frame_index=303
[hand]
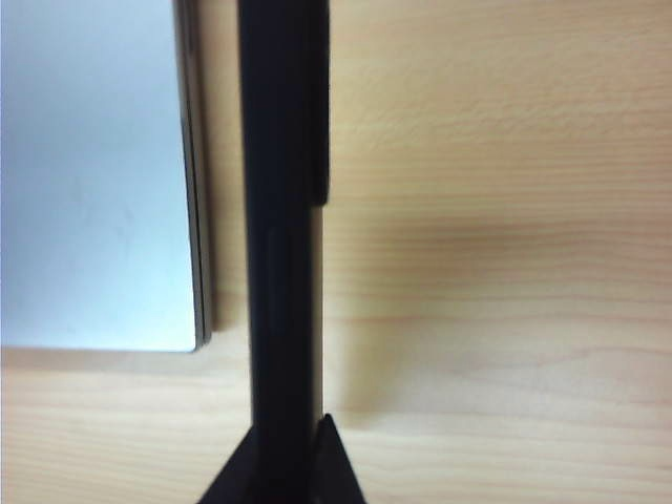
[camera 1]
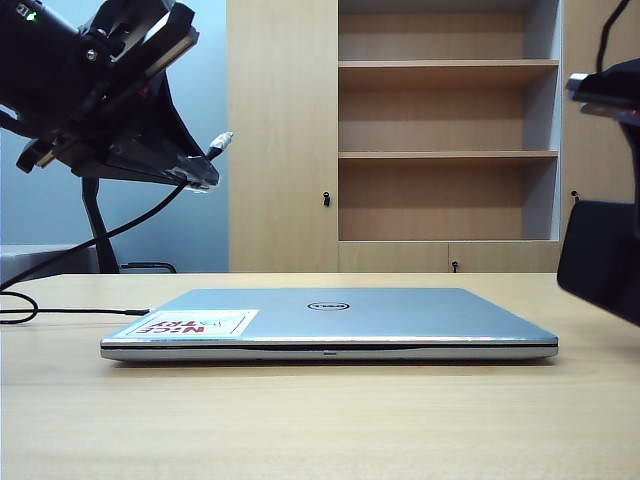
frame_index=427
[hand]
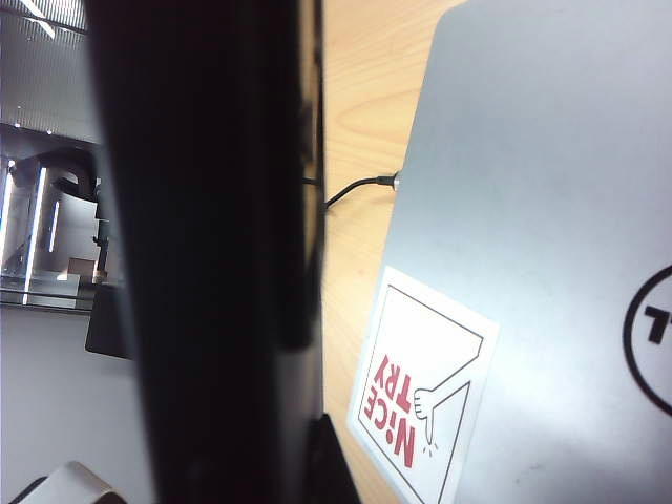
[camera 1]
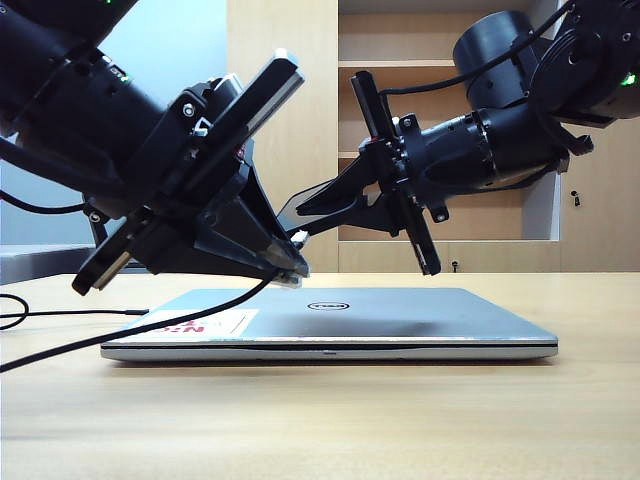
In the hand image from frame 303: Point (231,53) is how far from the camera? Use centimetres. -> 20.3 centimetres
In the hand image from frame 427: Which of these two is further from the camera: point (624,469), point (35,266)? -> point (35,266)
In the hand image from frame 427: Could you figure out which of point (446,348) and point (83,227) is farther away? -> point (83,227)
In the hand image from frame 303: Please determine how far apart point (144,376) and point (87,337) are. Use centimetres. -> 3.2 centimetres
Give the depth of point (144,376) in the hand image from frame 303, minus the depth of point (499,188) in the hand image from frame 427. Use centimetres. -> 3.8 centimetres
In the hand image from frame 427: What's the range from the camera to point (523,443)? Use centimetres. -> 15.7 centimetres
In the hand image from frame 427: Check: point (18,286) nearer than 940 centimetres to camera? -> yes
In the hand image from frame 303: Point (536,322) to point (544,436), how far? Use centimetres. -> 4.4 centimetres
